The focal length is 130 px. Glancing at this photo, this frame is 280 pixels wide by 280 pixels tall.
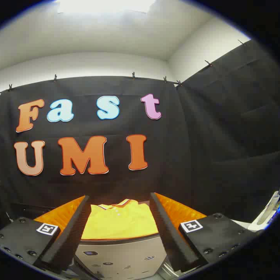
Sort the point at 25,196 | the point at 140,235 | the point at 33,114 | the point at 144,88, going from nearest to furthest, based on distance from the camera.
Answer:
1. the point at 140,235
2. the point at 25,196
3. the point at 33,114
4. the point at 144,88

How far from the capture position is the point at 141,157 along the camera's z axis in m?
1.030

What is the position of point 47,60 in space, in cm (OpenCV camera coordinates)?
(-124.3, -135.9, 110.6)

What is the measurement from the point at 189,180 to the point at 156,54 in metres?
2.265

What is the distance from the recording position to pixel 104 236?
0.293 metres

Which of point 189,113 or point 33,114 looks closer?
point 33,114

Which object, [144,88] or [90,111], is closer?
[90,111]

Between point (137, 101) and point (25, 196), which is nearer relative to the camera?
point (25, 196)

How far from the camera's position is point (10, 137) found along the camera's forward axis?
2.223 feet

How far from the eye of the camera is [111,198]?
872mm

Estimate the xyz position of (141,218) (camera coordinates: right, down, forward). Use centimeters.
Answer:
(1.8, 35.5, 41.9)

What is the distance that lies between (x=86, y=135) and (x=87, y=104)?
323mm

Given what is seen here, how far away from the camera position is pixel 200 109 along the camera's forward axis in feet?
3.766

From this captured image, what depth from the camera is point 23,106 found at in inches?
30.69

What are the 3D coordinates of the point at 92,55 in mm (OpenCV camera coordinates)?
(-627, -1453, 1395)

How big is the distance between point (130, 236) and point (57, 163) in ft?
2.598

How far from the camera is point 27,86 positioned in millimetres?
829

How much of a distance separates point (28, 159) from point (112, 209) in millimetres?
821

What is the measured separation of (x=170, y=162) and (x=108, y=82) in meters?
1.060

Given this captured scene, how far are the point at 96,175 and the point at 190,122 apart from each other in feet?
3.485

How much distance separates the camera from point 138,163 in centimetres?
101.3

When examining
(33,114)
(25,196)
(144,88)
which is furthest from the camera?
(144,88)

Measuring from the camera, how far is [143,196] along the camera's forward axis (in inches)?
37.77
